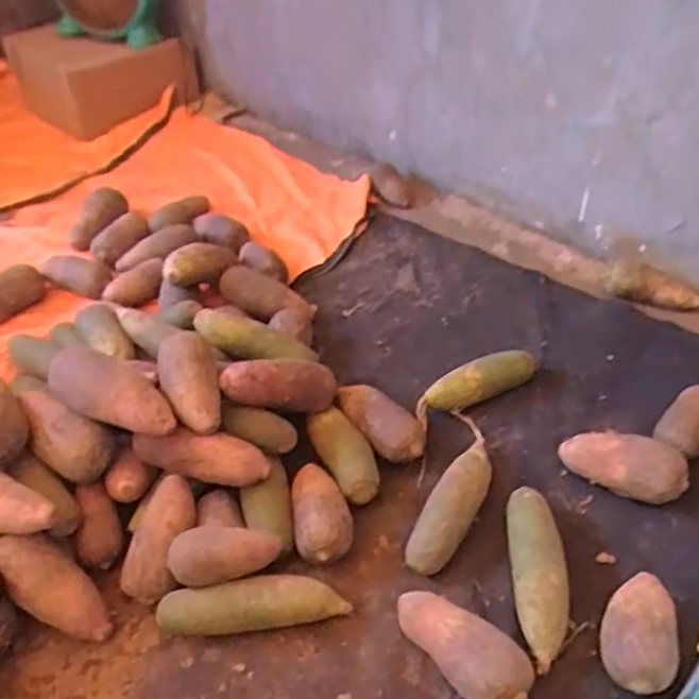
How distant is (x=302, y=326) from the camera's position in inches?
40.14

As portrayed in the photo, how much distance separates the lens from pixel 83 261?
112.4 centimetres

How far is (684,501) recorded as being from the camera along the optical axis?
0.852 m

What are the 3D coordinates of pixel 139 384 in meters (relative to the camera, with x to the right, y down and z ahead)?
(-0.239, 0.039, 0.769)

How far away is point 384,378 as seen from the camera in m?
1.019

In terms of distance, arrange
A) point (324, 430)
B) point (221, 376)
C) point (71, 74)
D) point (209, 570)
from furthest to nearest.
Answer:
point (71, 74) > point (324, 430) > point (221, 376) > point (209, 570)

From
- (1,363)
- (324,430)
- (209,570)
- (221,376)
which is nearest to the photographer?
(209,570)

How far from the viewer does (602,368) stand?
1005 millimetres

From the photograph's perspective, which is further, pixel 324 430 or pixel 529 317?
pixel 529 317

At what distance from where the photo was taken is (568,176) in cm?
113.8

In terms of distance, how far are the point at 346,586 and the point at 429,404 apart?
0.273 metres

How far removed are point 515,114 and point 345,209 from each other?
1.175ft

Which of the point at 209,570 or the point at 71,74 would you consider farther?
the point at 71,74

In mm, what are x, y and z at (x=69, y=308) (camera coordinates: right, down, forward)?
(-460, -67, 1108)

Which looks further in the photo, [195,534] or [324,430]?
[324,430]

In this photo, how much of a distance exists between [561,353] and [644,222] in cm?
27.9

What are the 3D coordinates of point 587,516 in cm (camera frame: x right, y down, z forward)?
(29.4, 20.6, 82.9)

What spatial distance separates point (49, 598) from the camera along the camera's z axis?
28.18 inches

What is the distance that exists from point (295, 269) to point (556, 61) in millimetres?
554

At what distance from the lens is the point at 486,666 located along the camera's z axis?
26.17 inches

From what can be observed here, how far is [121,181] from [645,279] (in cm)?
99.4

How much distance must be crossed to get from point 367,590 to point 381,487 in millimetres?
140

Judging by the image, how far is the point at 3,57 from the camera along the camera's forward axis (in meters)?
1.095
